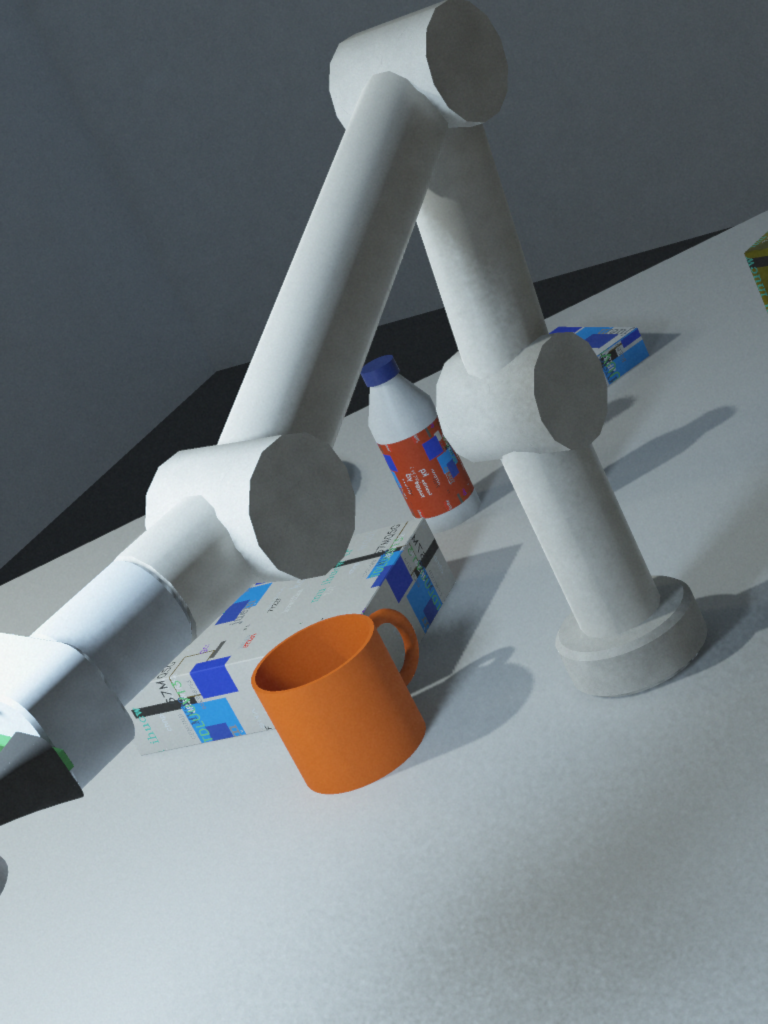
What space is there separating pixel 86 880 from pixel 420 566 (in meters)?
0.334

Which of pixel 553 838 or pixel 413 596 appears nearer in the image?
pixel 553 838

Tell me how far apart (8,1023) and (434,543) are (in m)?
0.478

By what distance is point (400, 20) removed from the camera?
1016mm

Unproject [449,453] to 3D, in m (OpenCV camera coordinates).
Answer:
(0.054, -0.048, 1.469)

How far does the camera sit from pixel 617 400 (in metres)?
1.569

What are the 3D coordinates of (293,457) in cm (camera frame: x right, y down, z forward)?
(-4.3, -2.6, 85.1)

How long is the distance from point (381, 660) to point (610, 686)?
0.495ft

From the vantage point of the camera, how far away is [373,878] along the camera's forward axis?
105.8 centimetres

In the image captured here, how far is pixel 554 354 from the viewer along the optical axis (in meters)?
1.048

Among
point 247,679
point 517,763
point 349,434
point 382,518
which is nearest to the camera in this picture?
point 517,763

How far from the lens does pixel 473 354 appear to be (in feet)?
3.470

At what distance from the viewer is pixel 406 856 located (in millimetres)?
1064

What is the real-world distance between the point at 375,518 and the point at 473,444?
0.503m

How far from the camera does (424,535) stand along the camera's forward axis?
1.355 metres

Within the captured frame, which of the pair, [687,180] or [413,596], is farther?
[687,180]

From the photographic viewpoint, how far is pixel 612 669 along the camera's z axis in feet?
3.622

